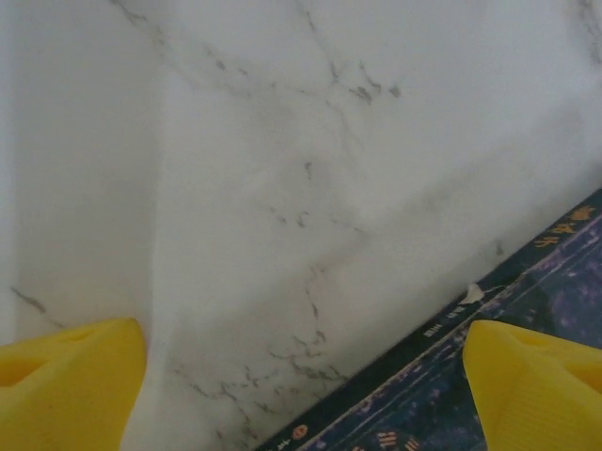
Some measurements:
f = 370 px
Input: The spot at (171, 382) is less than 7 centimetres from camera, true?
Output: nope
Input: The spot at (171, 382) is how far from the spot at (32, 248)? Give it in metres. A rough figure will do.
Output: That's roughly 0.05 metres.
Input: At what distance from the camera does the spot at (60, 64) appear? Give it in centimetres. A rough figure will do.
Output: Maybe 8 centimetres.
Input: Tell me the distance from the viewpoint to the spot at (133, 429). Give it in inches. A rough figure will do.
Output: 4 inches or so.
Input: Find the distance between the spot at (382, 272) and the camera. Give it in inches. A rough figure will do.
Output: That's 4 inches.
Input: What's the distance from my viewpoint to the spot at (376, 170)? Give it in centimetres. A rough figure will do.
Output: Maybe 11 centimetres.
